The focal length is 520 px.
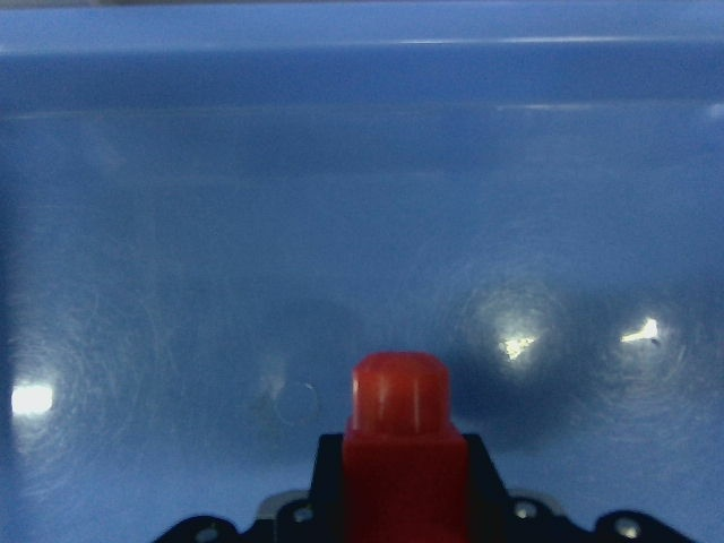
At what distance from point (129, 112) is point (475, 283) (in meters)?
0.140

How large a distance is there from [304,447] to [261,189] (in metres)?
0.096

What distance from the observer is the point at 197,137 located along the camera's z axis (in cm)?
19.0

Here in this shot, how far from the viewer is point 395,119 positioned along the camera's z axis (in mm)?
192

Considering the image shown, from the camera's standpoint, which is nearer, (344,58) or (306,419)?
(344,58)

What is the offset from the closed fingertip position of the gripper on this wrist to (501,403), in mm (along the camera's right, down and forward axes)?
(39, -9, 35)

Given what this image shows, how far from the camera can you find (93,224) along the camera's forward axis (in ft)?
0.621

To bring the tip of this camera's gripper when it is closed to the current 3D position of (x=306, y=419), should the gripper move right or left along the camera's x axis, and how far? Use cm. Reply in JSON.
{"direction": "left", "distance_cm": 3.4}

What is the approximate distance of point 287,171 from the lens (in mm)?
191

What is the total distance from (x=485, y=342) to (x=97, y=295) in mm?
143

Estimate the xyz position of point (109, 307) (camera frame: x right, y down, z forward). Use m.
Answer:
(-0.094, 0.013, 0.190)

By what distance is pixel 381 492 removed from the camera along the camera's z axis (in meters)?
0.134

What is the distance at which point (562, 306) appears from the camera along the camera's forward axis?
0.195 metres

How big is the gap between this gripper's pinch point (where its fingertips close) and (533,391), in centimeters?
6.3

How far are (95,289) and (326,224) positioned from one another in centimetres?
8.7

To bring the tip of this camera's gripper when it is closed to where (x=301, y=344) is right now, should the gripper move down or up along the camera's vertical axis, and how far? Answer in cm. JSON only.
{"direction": "up", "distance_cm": 3.1}

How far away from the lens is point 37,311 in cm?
18.9

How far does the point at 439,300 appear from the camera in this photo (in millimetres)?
194

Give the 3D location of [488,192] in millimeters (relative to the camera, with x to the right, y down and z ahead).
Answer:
(45, -29, 194)

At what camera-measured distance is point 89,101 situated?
0.182 meters

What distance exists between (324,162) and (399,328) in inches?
2.65

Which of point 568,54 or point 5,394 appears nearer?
point 568,54

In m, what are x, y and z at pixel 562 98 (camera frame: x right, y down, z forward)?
(0.071, -0.063, 0.191)

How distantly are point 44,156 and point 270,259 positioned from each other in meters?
0.089
